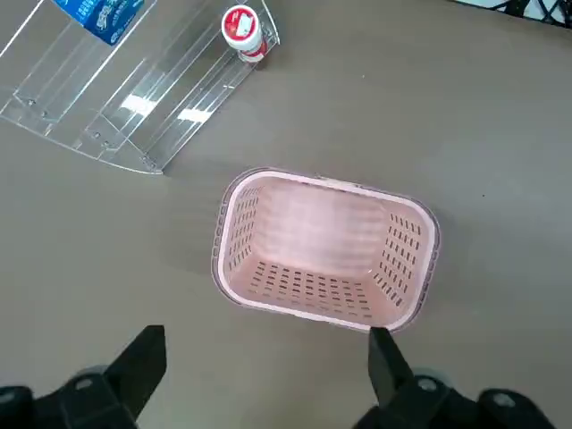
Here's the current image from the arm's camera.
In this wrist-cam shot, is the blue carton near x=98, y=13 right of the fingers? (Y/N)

N

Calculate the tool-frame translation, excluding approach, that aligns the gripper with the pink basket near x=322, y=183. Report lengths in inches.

1.9 inches to the right / 2.3 inches up

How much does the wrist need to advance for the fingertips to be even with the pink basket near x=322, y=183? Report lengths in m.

0.319 meters

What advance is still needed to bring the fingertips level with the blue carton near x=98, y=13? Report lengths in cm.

24.2 centimeters

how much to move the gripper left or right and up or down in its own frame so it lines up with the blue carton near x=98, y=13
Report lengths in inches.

7.8 inches to the left / 9.5 inches up

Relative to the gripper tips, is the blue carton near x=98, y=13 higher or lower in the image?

higher

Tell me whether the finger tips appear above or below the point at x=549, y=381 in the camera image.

above

